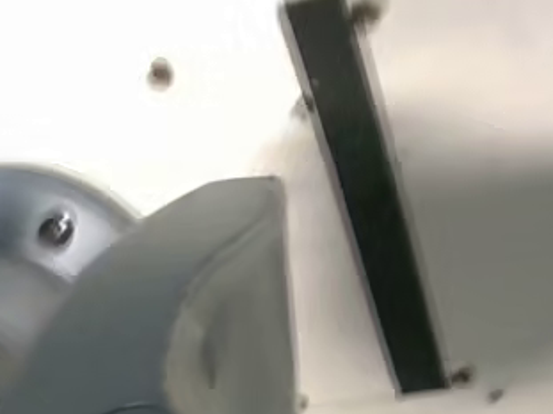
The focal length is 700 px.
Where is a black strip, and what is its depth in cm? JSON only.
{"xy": [326, 52], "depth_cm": 20.2}
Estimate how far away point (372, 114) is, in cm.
20.9
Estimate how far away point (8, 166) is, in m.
0.230
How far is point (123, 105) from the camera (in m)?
0.218
